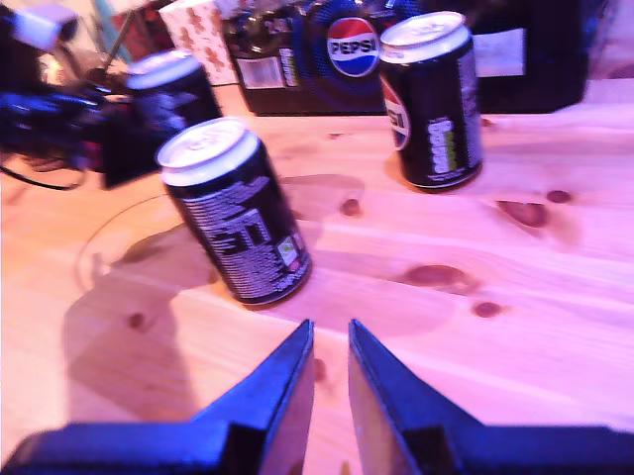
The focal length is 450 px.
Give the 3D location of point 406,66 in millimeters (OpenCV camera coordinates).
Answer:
(54, -113, 293)

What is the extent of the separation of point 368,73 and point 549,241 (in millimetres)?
265

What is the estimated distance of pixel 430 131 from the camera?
0.317 metres

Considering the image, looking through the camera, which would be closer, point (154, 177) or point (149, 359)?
point (149, 359)

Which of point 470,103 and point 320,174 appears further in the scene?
point 320,174

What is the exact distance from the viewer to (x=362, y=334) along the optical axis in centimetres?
11.8

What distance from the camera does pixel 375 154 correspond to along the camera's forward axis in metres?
0.427

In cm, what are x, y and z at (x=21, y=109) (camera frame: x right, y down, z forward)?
(-20.5, -8.8, 30.4)

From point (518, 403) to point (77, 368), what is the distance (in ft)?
0.947

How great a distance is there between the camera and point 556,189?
31.7 cm

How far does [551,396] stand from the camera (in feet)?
0.693

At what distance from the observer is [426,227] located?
327mm

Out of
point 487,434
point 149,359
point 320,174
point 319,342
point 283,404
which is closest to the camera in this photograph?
point 487,434

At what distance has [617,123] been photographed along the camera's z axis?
35.4 cm

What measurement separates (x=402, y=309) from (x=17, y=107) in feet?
0.949

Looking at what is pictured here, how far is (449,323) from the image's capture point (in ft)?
0.847

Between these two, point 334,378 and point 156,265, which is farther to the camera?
point 156,265

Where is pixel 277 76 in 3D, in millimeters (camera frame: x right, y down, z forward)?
(-54, -192, 527)

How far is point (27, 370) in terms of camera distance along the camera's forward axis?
1.101 feet

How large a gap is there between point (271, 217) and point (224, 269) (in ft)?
0.161

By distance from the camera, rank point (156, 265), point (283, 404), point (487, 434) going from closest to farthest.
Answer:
point (487, 434), point (283, 404), point (156, 265)

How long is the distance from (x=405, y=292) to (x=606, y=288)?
110mm

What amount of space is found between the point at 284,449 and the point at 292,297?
8.71 inches
